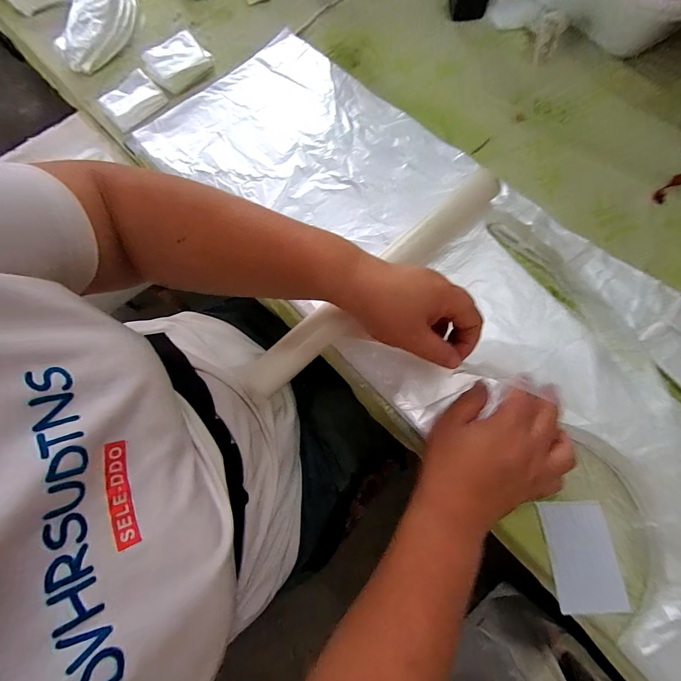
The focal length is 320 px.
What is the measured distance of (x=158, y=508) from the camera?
0.20 metres

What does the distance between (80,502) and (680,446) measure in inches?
17.73

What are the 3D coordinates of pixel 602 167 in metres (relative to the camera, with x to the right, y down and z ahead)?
(0.350, -0.231, 0.434)

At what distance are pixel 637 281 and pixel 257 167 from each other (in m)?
0.49

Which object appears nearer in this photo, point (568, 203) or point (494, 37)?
point (568, 203)

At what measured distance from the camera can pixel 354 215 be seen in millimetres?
420

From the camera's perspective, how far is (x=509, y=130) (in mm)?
464

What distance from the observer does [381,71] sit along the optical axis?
0.53 metres

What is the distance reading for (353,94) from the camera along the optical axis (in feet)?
1.58

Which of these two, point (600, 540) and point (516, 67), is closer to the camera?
point (600, 540)

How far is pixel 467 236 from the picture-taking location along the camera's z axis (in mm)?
394

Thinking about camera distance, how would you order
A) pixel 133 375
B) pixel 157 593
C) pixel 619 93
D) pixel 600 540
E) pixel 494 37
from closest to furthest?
pixel 157 593, pixel 133 375, pixel 600 540, pixel 619 93, pixel 494 37

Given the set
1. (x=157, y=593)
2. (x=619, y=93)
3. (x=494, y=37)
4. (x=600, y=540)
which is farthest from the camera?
(x=494, y=37)

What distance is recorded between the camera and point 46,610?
0.15m

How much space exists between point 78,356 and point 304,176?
1.172 ft

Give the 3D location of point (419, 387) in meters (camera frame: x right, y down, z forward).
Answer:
(0.082, 0.049, 0.338)

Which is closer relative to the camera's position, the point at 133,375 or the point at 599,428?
the point at 133,375

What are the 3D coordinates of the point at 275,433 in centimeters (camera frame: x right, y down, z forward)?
(-7.1, 10.2, 35.5)

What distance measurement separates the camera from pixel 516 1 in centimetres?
54.7

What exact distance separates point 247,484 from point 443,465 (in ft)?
0.59

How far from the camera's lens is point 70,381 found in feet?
0.62

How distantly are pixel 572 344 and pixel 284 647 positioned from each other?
557 mm

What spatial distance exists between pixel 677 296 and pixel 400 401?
0.34 meters
